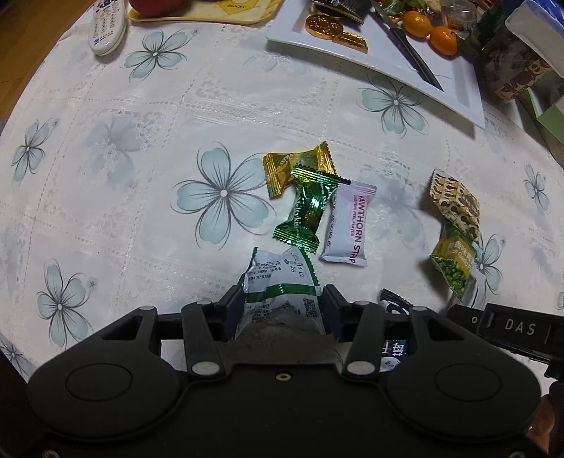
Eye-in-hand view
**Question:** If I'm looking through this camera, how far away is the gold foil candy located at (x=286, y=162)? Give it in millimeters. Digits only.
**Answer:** 190

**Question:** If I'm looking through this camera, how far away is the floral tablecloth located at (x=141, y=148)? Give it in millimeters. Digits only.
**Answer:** 193

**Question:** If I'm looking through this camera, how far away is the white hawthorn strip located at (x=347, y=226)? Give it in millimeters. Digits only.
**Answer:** 187

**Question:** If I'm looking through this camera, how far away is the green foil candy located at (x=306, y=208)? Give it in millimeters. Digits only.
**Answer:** 186

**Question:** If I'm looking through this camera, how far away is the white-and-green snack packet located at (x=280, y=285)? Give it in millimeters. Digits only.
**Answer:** 143

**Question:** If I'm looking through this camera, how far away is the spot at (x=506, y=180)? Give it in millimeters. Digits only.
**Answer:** 230

